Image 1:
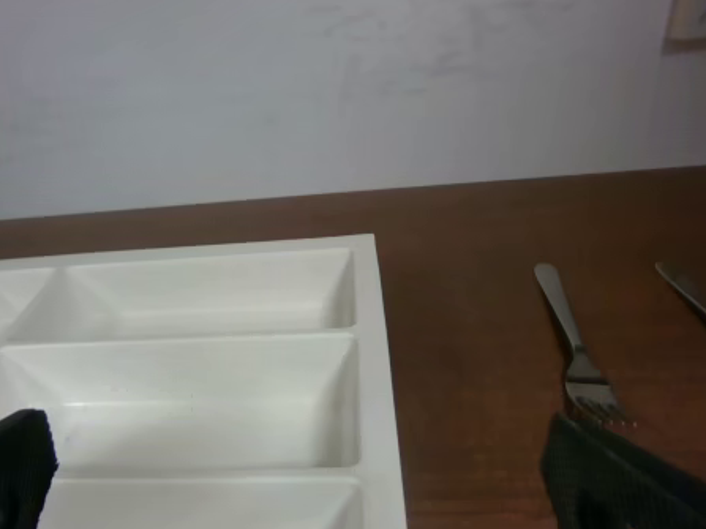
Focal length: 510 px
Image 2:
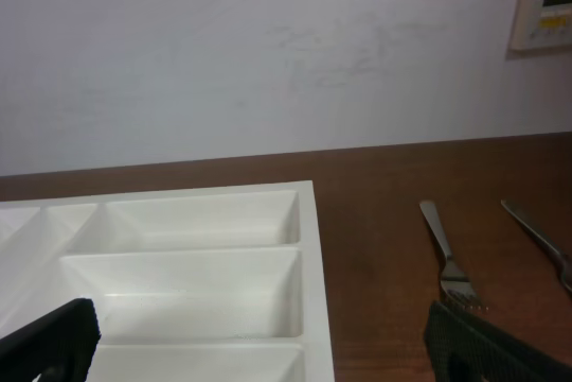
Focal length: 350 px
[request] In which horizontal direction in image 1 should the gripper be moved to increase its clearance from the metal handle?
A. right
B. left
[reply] B
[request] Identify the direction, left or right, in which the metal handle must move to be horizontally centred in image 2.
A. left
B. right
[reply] A
